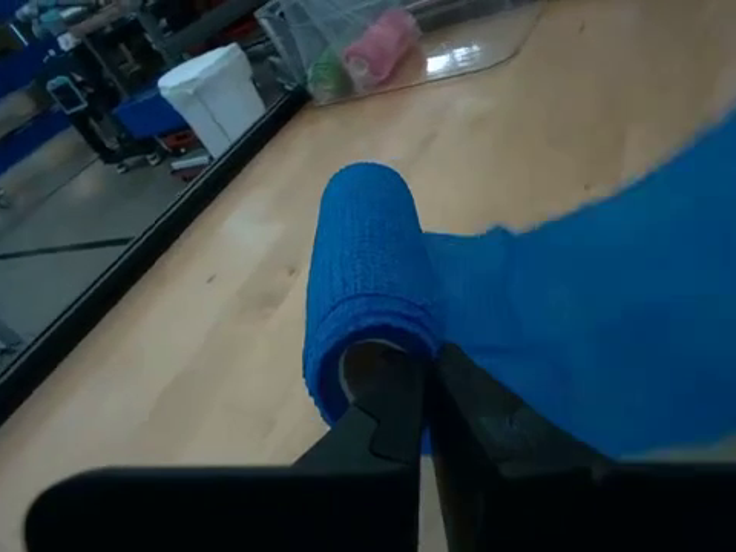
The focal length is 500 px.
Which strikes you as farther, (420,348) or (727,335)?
(727,335)

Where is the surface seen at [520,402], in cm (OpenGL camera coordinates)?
(2.3, -1.9, -7.5)

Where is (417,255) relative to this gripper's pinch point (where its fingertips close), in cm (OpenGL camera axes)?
(0.0, 2.5, -1.3)

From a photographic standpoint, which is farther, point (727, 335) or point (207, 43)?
point (207, 43)

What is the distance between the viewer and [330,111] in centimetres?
52.2

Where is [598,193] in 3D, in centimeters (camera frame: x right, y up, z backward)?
(11.7, 4.1, -24.8)

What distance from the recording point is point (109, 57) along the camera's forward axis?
3346mm

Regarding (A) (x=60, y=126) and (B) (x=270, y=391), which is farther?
(A) (x=60, y=126)

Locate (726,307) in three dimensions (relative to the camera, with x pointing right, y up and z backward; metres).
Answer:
(0.128, -0.011, -0.173)

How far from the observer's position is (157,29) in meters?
3.02

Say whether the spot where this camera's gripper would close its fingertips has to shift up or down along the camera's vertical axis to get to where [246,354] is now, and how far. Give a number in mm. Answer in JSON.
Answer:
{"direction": "down", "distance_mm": 23}

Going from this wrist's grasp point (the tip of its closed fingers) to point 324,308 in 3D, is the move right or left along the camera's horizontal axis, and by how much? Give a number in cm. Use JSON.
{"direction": "left", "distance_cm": 2.2}

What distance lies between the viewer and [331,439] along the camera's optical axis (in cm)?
6.4

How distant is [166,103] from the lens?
2.75m

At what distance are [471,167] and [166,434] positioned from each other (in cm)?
23.4

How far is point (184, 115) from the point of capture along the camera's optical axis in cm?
252.8

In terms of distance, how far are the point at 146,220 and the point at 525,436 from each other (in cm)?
319.3

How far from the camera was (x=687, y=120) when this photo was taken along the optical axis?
0.861ft

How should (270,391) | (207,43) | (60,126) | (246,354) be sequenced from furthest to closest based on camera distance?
(60,126)
(207,43)
(246,354)
(270,391)

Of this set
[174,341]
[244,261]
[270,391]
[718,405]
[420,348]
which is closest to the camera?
[420,348]

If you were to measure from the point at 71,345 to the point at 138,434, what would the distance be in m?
0.14

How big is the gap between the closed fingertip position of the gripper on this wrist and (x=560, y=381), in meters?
0.09

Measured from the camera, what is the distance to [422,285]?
11.1 centimetres

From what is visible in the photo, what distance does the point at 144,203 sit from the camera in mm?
3168

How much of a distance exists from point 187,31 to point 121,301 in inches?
132.72

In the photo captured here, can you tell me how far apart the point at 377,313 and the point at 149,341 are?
26.6 centimetres

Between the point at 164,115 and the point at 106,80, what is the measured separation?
0.94 meters
